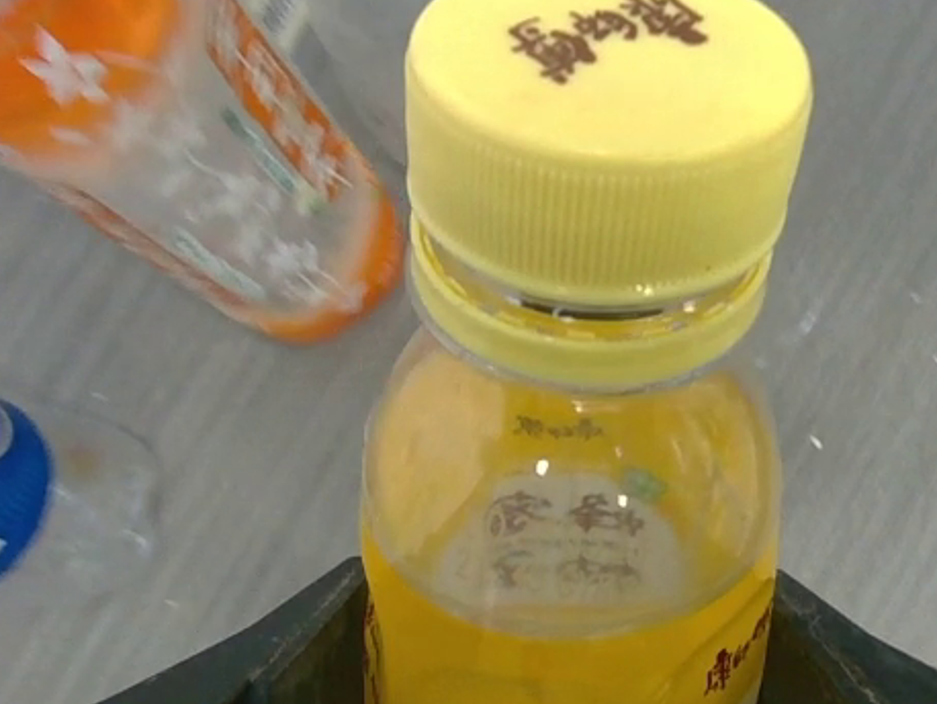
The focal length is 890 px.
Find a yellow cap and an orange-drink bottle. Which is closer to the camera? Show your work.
Yellow cap: pixel (608, 91), depth: about 5.9 cm
Orange-drink bottle: pixel (119, 84), depth: about 17.4 cm
Depths: 5.9 < 17.4
Closer: yellow cap
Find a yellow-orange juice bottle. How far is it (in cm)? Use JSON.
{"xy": [571, 459], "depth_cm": 8.0}
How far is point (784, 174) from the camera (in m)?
0.063
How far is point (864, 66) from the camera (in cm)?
31.7
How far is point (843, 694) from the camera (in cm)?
9.1
